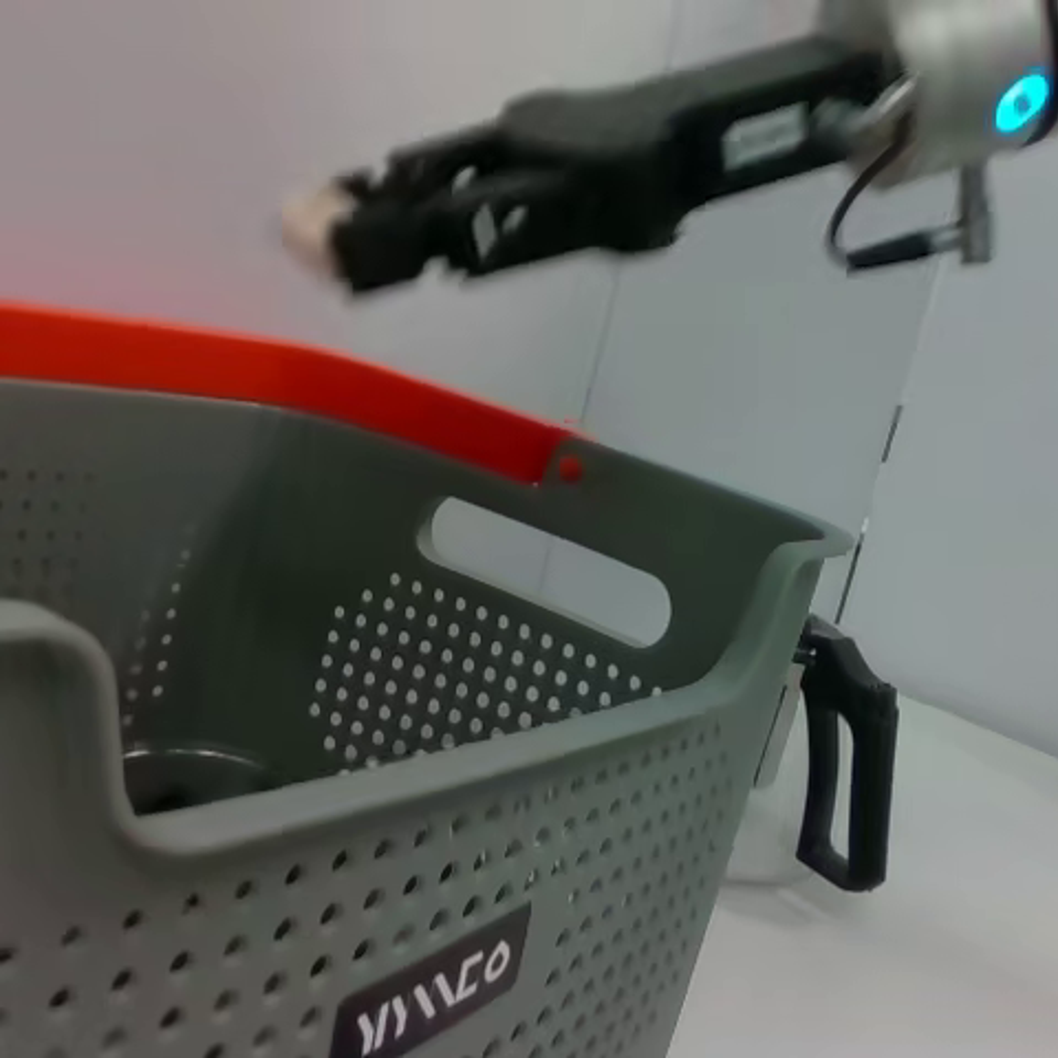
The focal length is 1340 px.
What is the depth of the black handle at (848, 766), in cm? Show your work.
Actual size ≈ 11.1 cm
Endpoints: (847, 891), (850, 640)
Size in pixels = √((850 − 847)² + (891 − 640)²) = 251 px
Distance from the camera = focal length × actual size / size in pixels = 1340 × 11.1 / 251 = 59.3 cm
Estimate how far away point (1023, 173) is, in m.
0.97
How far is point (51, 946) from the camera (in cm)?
19.4
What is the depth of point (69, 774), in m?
0.18
